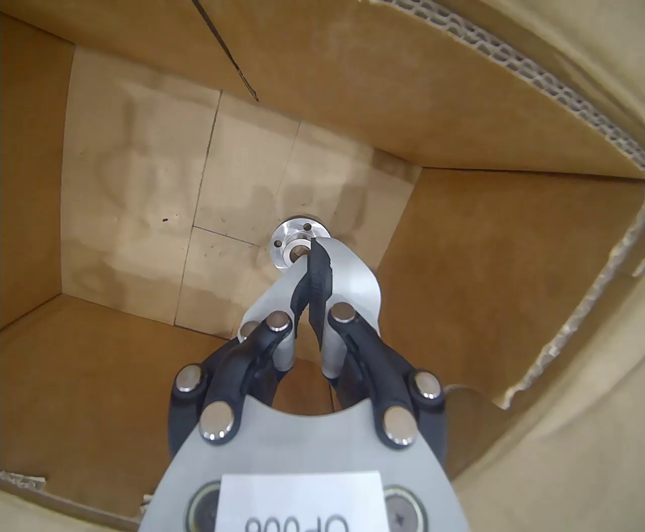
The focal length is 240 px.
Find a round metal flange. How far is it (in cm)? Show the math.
Location: (289, 240)
Endpoints: (270, 256), (317, 221)
Size in the image = √((317 − 270)² + (256 − 221)²) = 59 px
True size ≈ 5.1 cm
Depth = focal length × true size ÷ size in the image = 240 × 5.1 ÷ 59 = 20.7 cm
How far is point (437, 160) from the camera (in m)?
0.16
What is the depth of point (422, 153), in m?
0.15
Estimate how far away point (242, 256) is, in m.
0.22
